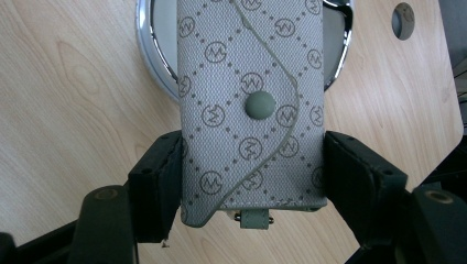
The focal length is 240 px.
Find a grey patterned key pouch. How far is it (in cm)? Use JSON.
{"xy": [250, 41], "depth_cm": 8.1}
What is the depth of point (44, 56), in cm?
17.8
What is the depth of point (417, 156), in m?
0.374
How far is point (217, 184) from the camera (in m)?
0.081
